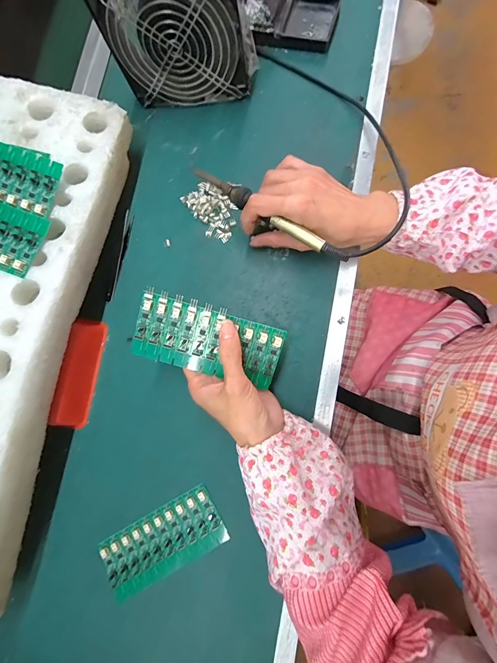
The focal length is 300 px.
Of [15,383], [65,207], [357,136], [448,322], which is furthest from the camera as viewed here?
[448,322]

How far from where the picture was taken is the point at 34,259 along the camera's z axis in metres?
0.295

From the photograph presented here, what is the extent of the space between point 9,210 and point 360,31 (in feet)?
1.566

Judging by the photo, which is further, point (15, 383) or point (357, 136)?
point (357, 136)

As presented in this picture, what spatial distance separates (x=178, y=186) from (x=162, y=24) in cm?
15.1

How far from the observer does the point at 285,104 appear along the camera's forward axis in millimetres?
393

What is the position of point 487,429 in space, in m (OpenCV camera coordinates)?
(0.174, 0.071, 0.219)

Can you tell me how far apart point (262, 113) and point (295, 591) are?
524 mm

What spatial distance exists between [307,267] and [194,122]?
0.826 feet

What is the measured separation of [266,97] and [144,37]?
0.505 feet

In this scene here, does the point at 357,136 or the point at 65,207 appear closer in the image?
the point at 65,207

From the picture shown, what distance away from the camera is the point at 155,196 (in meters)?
0.390

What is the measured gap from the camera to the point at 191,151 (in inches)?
15.74

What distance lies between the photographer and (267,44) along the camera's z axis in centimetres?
40.0

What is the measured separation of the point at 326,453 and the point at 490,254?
26.1cm

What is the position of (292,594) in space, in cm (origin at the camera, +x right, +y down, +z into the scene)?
(3.7, 22.2, 25.5)

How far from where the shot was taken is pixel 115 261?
15.05 inches

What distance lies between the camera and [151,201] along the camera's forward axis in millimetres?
390

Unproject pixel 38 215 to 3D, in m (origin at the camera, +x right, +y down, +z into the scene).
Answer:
(-0.211, -0.116, 0.304)

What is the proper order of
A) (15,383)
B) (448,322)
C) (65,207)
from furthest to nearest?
(448,322) > (65,207) > (15,383)

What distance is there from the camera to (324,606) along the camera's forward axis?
0.803ft

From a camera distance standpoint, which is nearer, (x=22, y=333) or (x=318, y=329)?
(x=22, y=333)

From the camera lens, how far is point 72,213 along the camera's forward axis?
313mm
